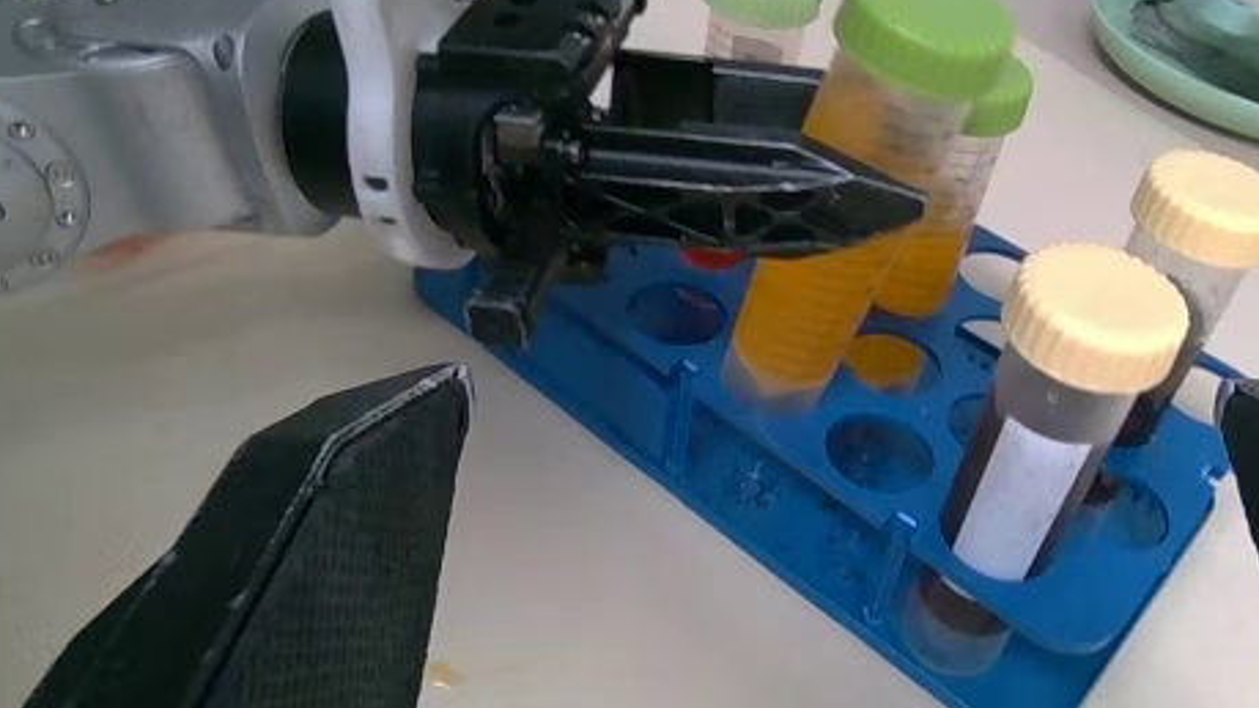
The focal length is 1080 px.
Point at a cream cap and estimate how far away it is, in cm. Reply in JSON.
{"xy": [1095, 316], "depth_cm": 20.4}
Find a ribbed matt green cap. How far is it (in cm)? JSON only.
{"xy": [917, 26], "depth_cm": 23.1}
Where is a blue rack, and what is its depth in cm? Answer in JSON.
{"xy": [832, 492], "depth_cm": 26.4}
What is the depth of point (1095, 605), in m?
0.245
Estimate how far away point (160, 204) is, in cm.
23.6
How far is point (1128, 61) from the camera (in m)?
0.570
